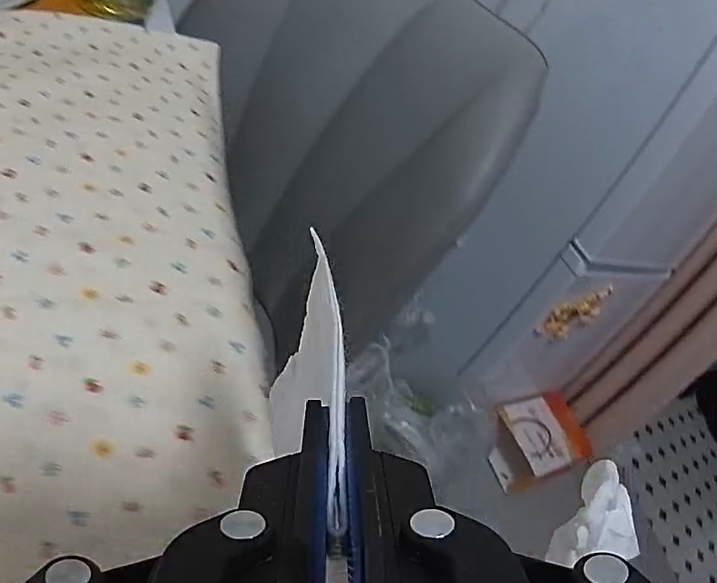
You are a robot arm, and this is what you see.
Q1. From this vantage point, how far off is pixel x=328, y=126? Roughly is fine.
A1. 27 in

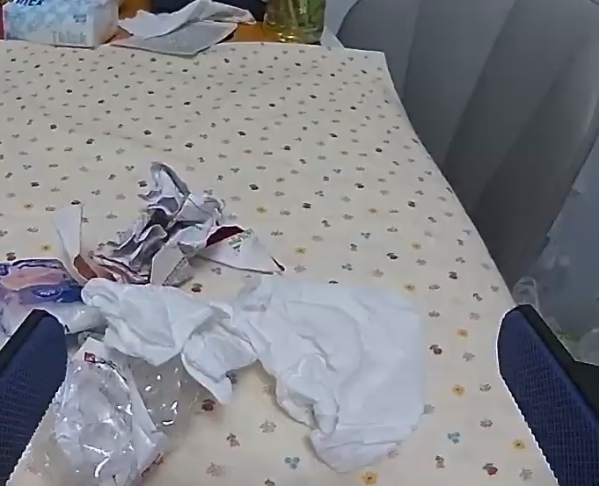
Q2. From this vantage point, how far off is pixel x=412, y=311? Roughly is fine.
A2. 13 in

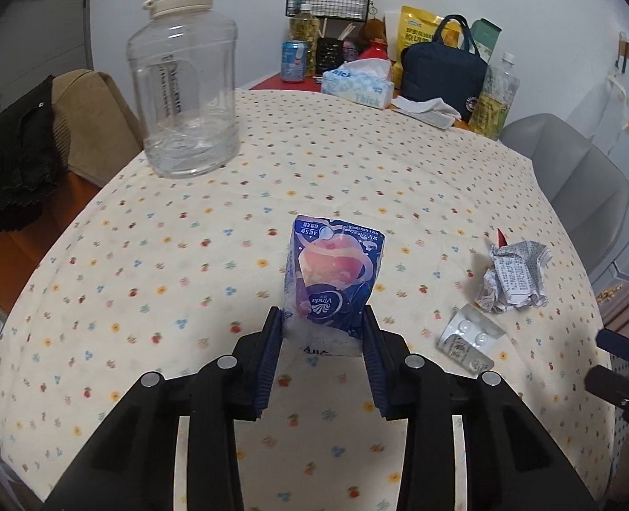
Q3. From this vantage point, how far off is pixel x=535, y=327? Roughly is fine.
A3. 7 in

